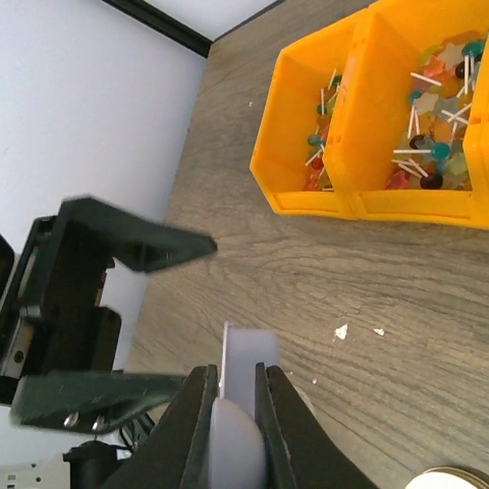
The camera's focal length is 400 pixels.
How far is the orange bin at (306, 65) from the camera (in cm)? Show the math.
Real size: about 18.6 cm
Opposite edges: (301, 214), (310, 35)
Size in the image = sqrt((310 - 301)^2 + (214 - 35)^2) = 179 px
Depth = focal length * real size / size in the image = 400 * 18.6 / 179 = 41.6 cm
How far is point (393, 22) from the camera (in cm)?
33.9
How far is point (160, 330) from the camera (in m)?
0.707
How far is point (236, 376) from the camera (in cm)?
9.1
